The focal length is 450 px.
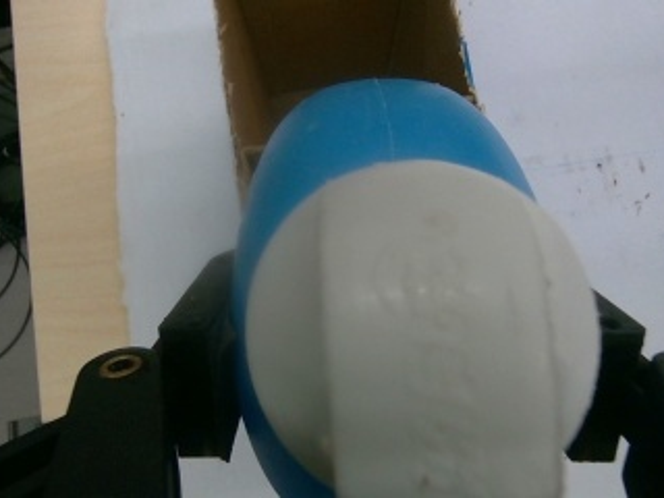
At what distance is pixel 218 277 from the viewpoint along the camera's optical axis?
3.60 inches

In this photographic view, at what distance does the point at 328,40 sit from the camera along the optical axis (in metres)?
0.279

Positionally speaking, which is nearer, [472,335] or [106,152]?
[472,335]

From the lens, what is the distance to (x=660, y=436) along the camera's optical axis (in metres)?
0.063

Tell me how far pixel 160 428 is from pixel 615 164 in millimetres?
377

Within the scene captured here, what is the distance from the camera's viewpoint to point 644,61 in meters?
0.345

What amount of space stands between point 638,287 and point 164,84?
0.391 meters

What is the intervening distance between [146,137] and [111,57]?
77 millimetres

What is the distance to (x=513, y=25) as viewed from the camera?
1.150 feet

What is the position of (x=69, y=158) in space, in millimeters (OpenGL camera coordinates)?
(-209, 72, -356)

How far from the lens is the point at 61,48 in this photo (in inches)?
14.43

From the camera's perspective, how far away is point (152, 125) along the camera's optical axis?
0.348 m

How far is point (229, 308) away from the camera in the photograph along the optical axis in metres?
0.082

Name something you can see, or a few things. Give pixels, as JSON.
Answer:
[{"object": "blue bottle", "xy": [382, 133]}]

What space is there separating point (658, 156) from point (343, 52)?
0.251m

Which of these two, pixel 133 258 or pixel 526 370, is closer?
pixel 526 370

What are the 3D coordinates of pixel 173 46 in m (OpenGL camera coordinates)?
(-0.126, 0.160, -0.354)
